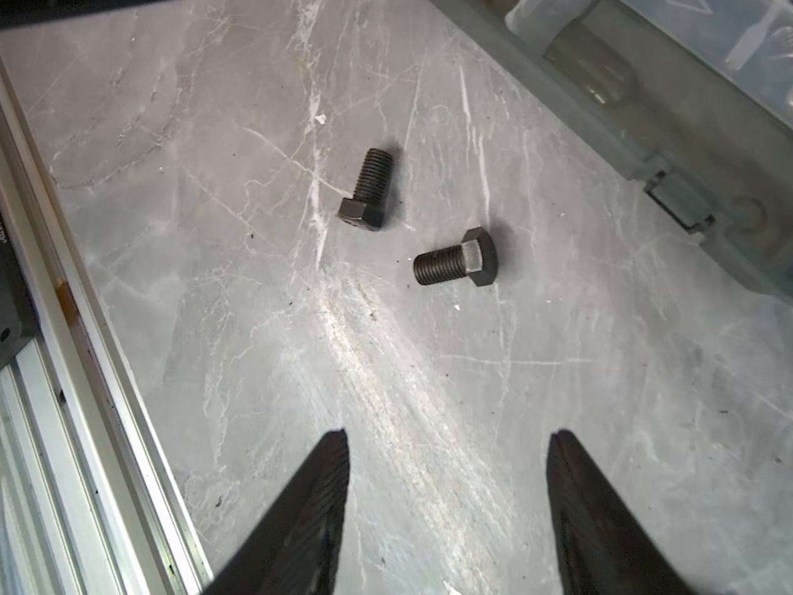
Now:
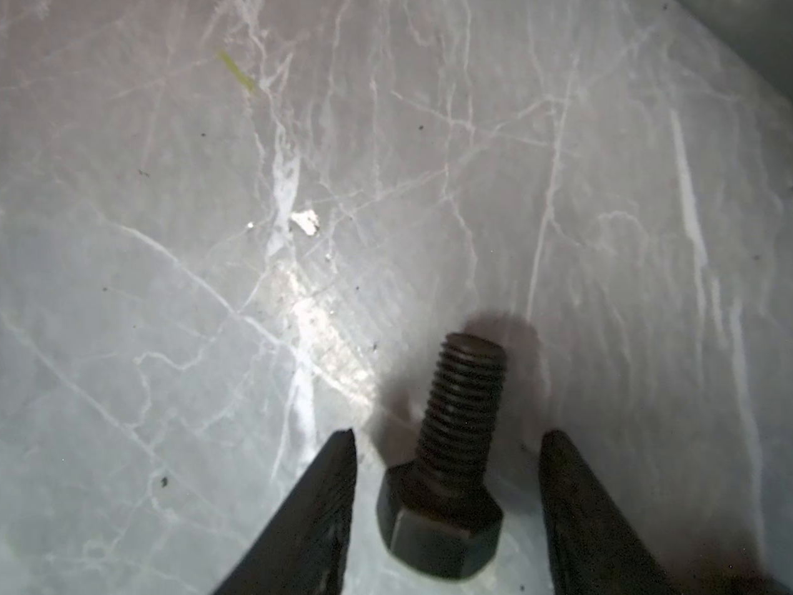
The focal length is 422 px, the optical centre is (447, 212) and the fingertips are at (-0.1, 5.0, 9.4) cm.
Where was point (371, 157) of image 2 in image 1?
[348, 91]
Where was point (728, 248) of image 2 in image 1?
[478, 115]
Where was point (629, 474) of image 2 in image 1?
[440, 207]
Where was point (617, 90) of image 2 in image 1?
[441, 60]
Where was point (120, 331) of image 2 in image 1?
[239, 172]
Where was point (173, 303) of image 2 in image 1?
[263, 158]
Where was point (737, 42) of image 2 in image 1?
[473, 37]
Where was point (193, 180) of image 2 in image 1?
[276, 106]
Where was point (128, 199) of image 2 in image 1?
[248, 116]
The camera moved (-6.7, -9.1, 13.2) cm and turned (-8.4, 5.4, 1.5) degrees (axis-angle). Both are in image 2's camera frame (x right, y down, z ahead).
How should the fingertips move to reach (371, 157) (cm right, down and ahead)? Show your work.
Same point in image 1: (348, 91)
Lens distortion: small, but non-square pixels can throw off triangulation
Depth ≈ 10.6 cm
Right of the camera = (x - centre x) * depth / focal length = (371 - 447) * 10.6 / 422 = -1.9 cm
Down from the camera = (y - centre y) * depth / focal length = (157 - 212) * 10.6 / 422 = -1.4 cm
Offset = (right, down, depth) - fingertips = (-1.9, -1.4, 10.6) - (-0.1, 5.0, 9.4) = (-1.8, -6.4, 1.2) cm
Between the fingers? no
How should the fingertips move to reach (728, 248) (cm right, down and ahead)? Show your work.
Same point in image 1: (478, 115)
Lens distortion: small
With the camera's turn undone = (478, 115) rotated by (8.4, -5.4, -1.5) degrees = (435, 47)
Disparity in x = 435 - 728 = -293 px
Pixels from centre = 435 - 447 = -12 px
Depth = (focal length * move right - pixels from centre * move ahead) / disparity = (422 * (-6.7) - (-12) * 13.2) / (-293) = (-2827.4 - (-158.4)) / (-293) = -2669 / (-293) = 9.1 cm
Right of the camera = (x - centre x) * depth / focal length = (728 - 447) * 9.1 / 422 = 6.1 cm
Down from the camera = (y - centre y) * depth / focal length = (248 - 212) * 9.1 / 422 = 0.8 cm
Offset = (right, down, depth) - fingertips = (6.1, 0.8, 9.1) - (-0.1, 5.0, 9.4) = (6.2, -4.2, -0.3) cm
Between the fingers? no
